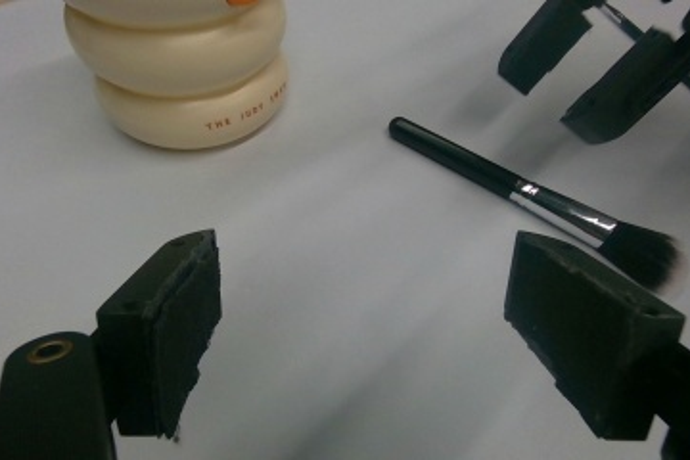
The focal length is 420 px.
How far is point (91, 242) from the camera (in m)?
0.19
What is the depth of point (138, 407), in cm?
6.8
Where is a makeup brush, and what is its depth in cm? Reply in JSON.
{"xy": [639, 250], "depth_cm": 18.4}
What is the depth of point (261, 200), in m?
0.21
